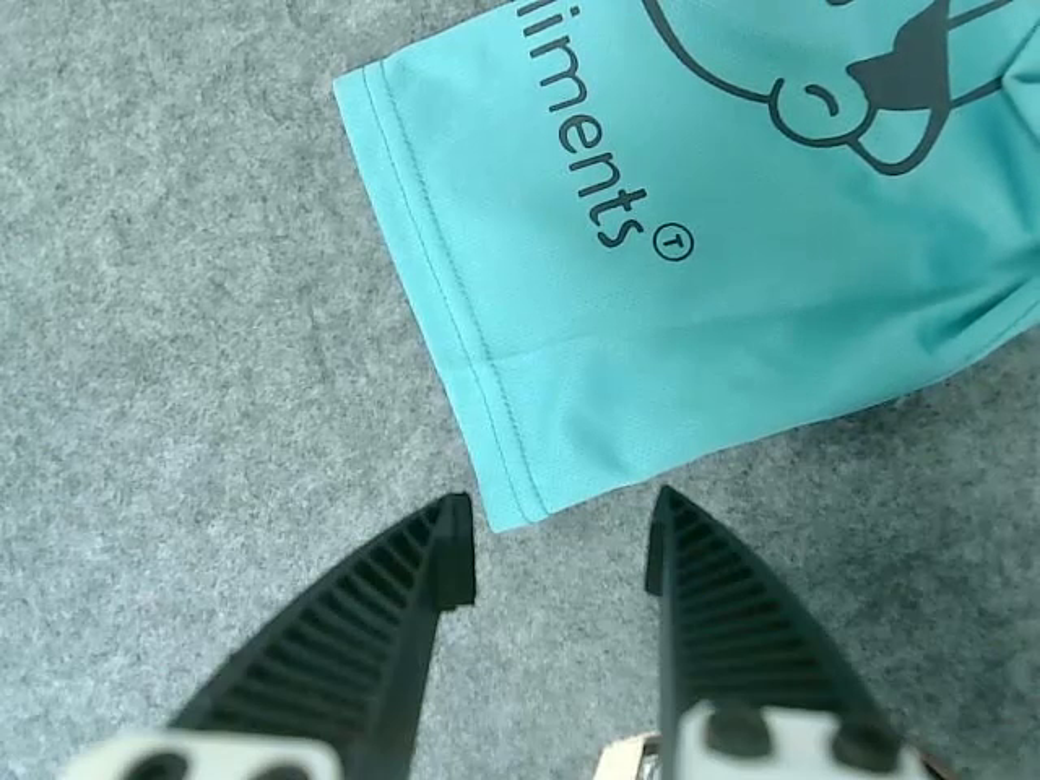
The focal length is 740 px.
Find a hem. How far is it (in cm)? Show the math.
Location: (437, 307)
Edges: (354, 71), (522, 524)
Apparent size = sqrt((522 - 354)^2 + (524 - 71)^2) = 483 px
True size: about 14.1 cm
Distance = focal length * true size / apparent size = 740 * 14.1 / 483 = 21.6 cm
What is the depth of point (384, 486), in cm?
23.2
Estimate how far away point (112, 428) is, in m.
0.24
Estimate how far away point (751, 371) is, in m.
0.21
